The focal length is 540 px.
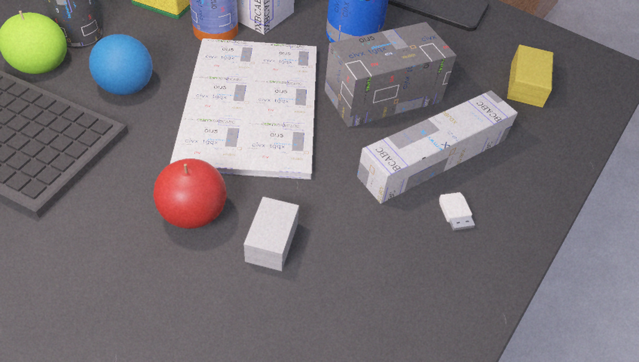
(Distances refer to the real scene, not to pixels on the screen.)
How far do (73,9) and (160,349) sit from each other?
1.362 feet

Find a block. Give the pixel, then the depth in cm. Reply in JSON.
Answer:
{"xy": [271, 234], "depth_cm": 48.3}

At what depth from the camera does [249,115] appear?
605mm

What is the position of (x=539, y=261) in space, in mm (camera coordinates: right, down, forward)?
(211, 77, 520)

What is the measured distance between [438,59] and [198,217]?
0.31 m

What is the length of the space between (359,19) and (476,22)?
19.3 centimetres

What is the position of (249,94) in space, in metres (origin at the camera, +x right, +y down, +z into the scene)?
(-0.081, -0.099, 0.626)

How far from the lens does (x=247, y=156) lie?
56.6cm

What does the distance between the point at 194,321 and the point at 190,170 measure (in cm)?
13.0

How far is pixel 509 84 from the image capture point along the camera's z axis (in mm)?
682

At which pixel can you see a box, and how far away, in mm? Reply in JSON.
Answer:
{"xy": [434, 145], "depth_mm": 545}

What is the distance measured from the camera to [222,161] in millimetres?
560

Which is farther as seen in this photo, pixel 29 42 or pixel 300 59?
pixel 300 59

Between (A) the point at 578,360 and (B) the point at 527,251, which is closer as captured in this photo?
(B) the point at 527,251

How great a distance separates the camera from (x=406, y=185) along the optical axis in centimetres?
55.4

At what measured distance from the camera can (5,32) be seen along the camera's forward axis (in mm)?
591

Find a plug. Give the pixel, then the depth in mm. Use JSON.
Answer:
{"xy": [457, 211], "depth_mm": 541}

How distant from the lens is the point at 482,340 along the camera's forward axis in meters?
0.47

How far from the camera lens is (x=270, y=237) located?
18.95 inches

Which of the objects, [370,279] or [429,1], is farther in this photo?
[429,1]
